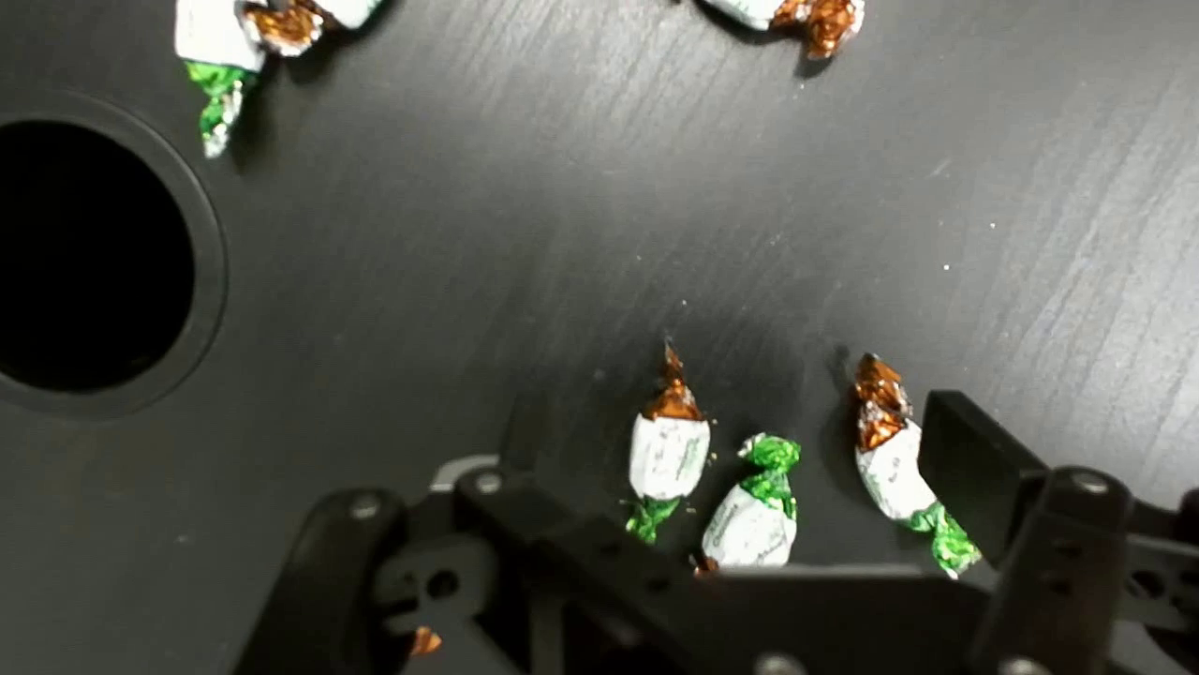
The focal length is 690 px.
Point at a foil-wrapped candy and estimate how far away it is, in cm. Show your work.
Location: (672, 434)
Opposite edges: (658, 525), (681, 362)
Size in pixels = √((681 − 658)² + (525 − 362)²) = 165 px
Real size ≈ 4.5 cm
Distance = focal length × real size / size in pixels = 690 × 4.5 / 165 = 18.8 cm
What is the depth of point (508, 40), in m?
0.179
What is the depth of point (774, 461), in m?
0.189
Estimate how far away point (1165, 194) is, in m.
0.186
